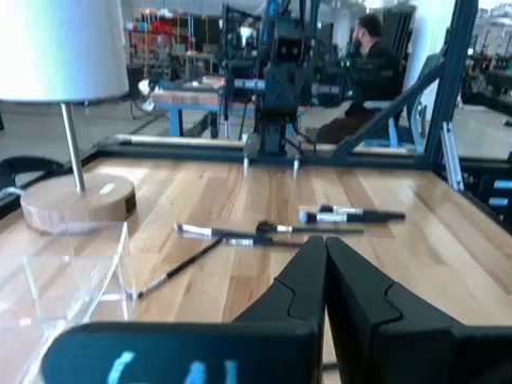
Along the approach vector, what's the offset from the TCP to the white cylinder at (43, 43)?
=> 298 mm.
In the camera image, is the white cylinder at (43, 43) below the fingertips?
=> No.
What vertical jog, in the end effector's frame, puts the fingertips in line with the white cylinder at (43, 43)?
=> 83 mm up.
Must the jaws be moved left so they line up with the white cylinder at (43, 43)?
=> Yes.
